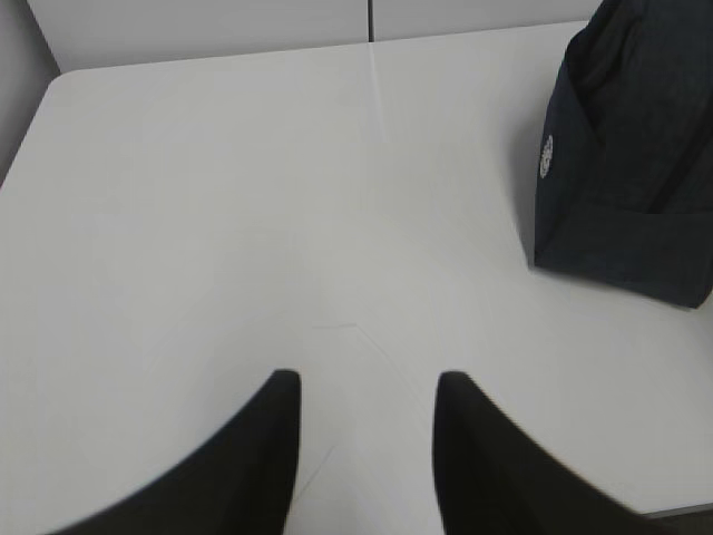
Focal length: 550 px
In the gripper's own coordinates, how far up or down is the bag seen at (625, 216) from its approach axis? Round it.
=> Down: 0.04 metres
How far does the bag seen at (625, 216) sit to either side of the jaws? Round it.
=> Right: 0.18 metres
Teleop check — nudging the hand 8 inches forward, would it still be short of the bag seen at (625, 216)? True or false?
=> True
